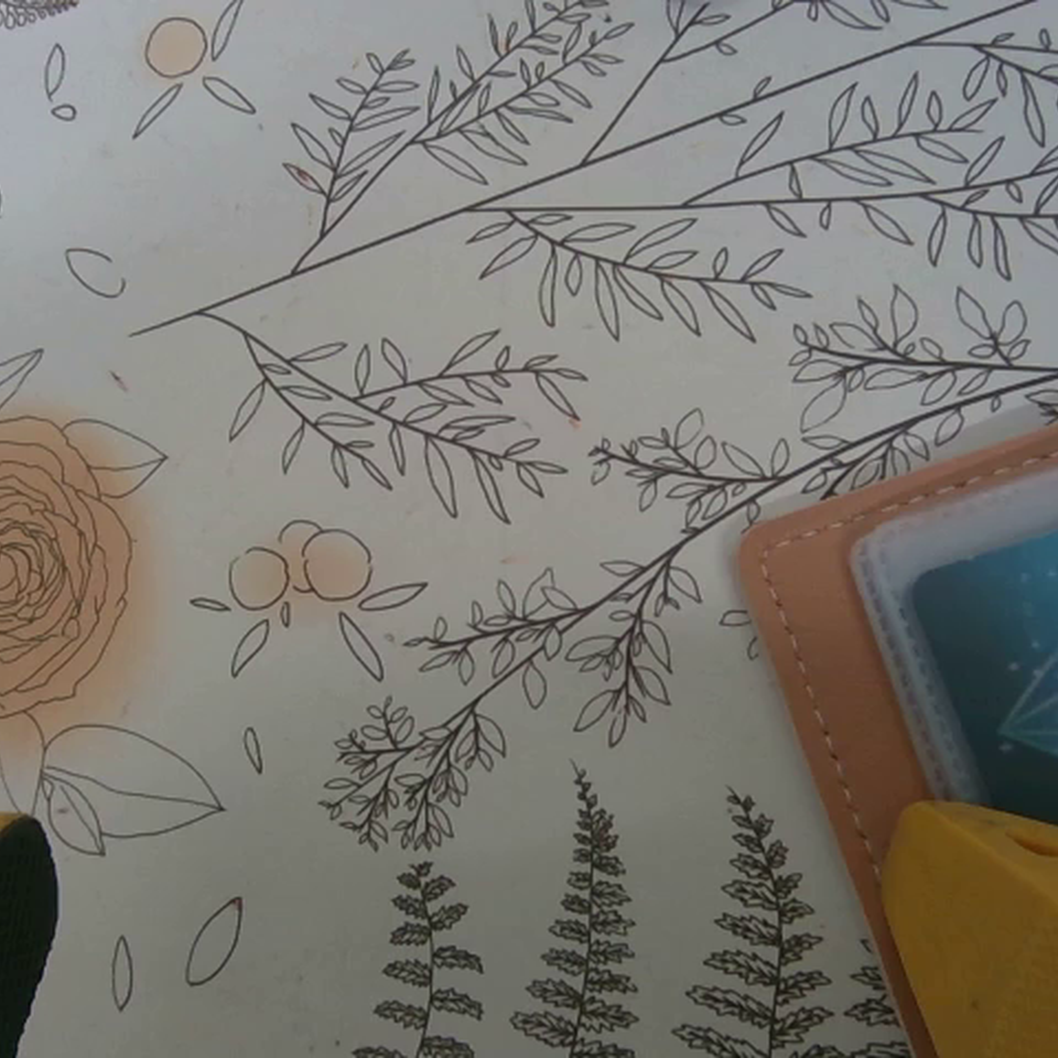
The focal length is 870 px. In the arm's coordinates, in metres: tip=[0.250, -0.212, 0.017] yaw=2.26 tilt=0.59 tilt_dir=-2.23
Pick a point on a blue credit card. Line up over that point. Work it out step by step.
Blue credit card: at (1043, 629)
Going straight down, the gripper lands at: (482, 829)
Gap right in the picture ≈ 0.062 m
Gap up in the picture ≈ 0.023 m
Picture right, in the arm's axes = (cos(yaw), sin(yaw)) = (cos(2.26), sin(2.26)) = (-0.636, 0.772)
Picture up, in the arm's axes = (-sin(yaw), cos(yaw)) = (-0.772, -0.636)
Move = gap right × picture right + gap up × picture up = 0.062 × (-0.636, 0.772) + 0.023 × (-0.772, -0.636) = (-0.057, 0.033) m
New position = tip + move = (0.250, -0.212) + (-0.057, 0.033) = (0.193, -0.179) m
Length of the move = √((-0.057)² + 0.033²) = 0.066 m
Lined up before moving (within 0.02 m)? 0.066 ≥ 0.02, so no
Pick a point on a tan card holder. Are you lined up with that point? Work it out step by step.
Tan card holder: at (803, 600)
Going straight down, the gripper lands at: (482, 829)
Gap right in the picture ≈ 0.039 m
Gap up in the picture ≈ 0.026 m
Picture right, in the arm's axes = (cos(yaw), sin(yaw)) = (cos(2.26), sin(2.26)) = (-0.636, 0.772)
Picture up, in the arm's axes = (-sin(yaw), cos(yaw)) = (-0.772, -0.636)
Move = gap right × picture right + gap up × picture up = 0.039 × (-0.636, 0.772) + 0.026 × (-0.772, -0.636) = (-0.045, 0.014) m
New position = tip + move = (0.250, -0.212) + (-0.045, 0.014) = (0.205, -0.198) m
Length of the move = √((-0.045)² + 0.014²) = 0.047 m
Lined up (within 0.02 m)? 0.047 ≥ 0.02, so no
